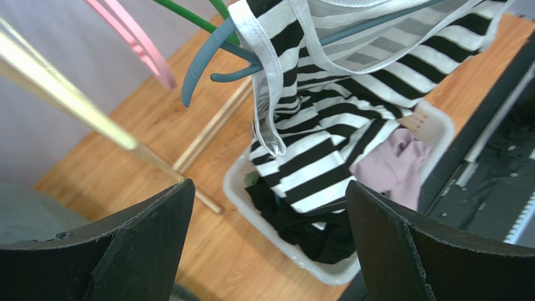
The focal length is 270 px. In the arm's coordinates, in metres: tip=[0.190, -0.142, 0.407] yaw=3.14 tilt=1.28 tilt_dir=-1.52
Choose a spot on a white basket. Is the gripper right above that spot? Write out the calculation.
White basket: pixel (429, 123)
Going straight down, the gripper lands at: (305, 238)
Offset right in the picture ≈ 0.226 m
Offset up in the picture ≈ 0.194 m
Picture right, in the arm's axes = (cos(yaw), sin(yaw)) = (cos(3.14), sin(3.14)) = (-1.000, 0.002)
Picture up, in the arm's axes = (-sin(yaw), cos(yaw)) = (-0.002, -1.000)
Move = offset right · picture right + offset up · picture up = 0.226 · (-1.000, 0.002) + 0.194 · (-0.002, -1.000) = (-0.226, -0.194) m
New position = tip + move = (0.190, -0.142) + (-0.226, -0.194) = (-0.036, -0.336) m
Distance to move = √((-0.226)² + (-0.194)²) = 0.298 m
Lined up (within 0.02 m)? 0.298 ≥ 0.02, so no
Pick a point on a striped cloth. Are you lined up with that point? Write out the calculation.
Striped cloth: pixel (329, 125)
Going straight down, the gripper lands at: (305, 238)
Offset right in the picture ≈ 0.047 m
Offset up in the picture ≈ 0.148 m
Picture right, in the arm's axes = (cos(yaw), sin(yaw)) = (cos(3.14), sin(3.14)) = (-1.000, 0.002)
Picture up, in the arm's axes = (-sin(yaw), cos(yaw)) = (-0.002, -1.000)
Move = offset right · picture right + offset up · picture up = 0.047 · (-1.000, 0.002) + 0.148 · (-0.002, -1.000) = (-0.047, -0.148) m
New position = tip + move = (0.190, -0.142) + (-0.047, -0.148) = (0.143, -0.290) m
Distance to move = √((-0.047)² + (-0.148)²) = 0.155 m
Lined up (within 0.02 m)? 0.155 ≥ 0.02, so no
